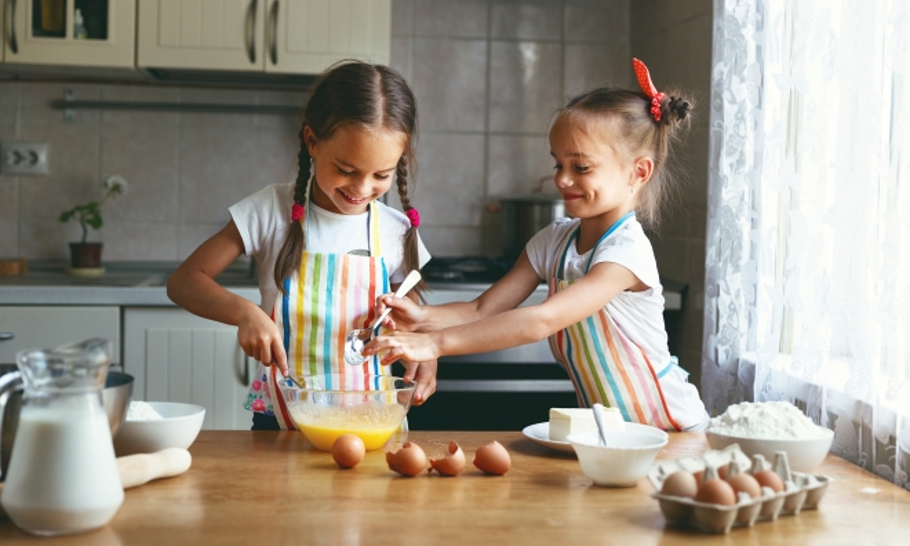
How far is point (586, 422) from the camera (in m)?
1.286
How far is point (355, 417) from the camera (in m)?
1.305
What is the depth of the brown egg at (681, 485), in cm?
103.1
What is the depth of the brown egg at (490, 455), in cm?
120.4
